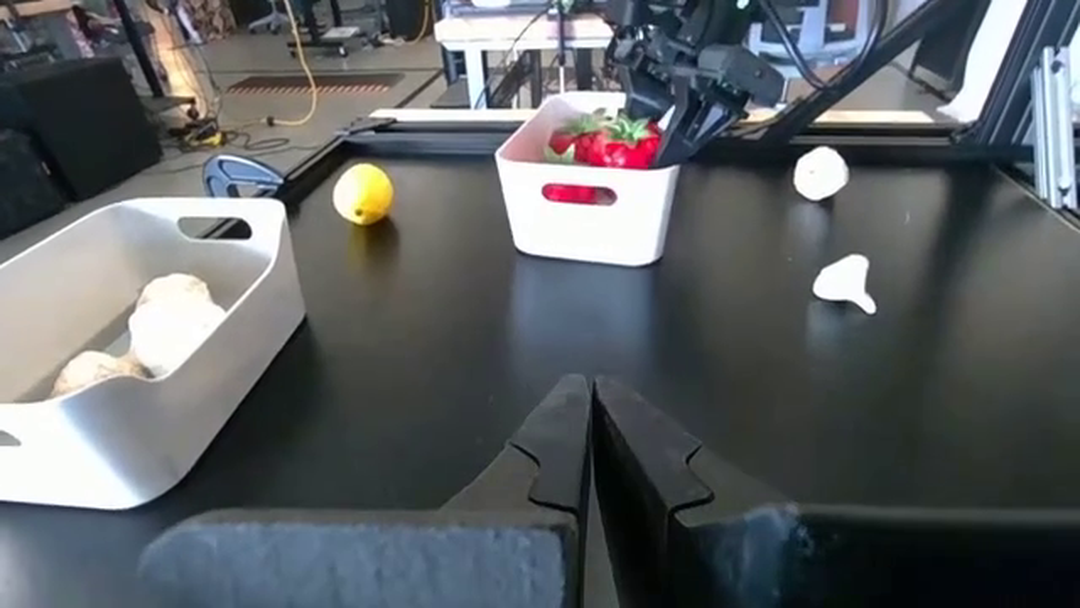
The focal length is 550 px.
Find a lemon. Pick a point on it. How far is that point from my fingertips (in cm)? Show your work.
Where the fingertips would meet: pixel (594, 404), depth ≈ 11.0 cm
Lemon: pixel (361, 188), depth ≈ 49.1 cm
Ahead = object depth - fingertip depth = 49.1 - 11.0 = 38.1 cm
Right of the fingertips ≈ -17.3 cm
Down from the fingertips ≈ -12.7 cm
Distance = √(ahead² + right² + down²) = √(38.1² + (-17.3)² + (-12.7)²) = 43.7 cm
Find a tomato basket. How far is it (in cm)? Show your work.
Location: (613, 230)
Opposite edges: (498, 165), (676, 185)
Size in pixels = √((676 - 498)² + (185 - 165)²) = 179 px
Physical size ≈ 13.0 cm
Depth = focal length × physical size / size in pixels = 550 × 13.0 / 179 = 39.9 cm
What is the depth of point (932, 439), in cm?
28.0
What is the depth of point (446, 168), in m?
0.612
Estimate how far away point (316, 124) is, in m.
3.587
